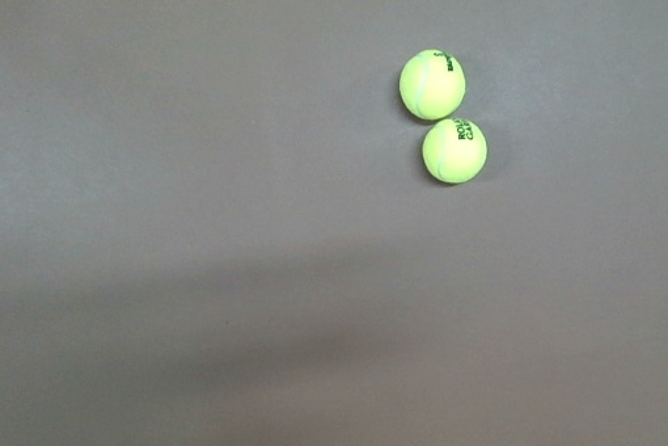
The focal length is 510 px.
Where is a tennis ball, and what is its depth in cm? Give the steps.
Position in the image: (432, 85)
Opposite edges: (400, 85), (464, 85)
Size in pixels = 464 - 400 = 64 px
True size ≈ 6.5 cm
Depth = focal length × true size / size in pixels = 510 × 6.5 / 64 = 51.8 cm
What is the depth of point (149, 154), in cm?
56.6
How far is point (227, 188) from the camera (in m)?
0.577
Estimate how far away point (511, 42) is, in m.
0.549
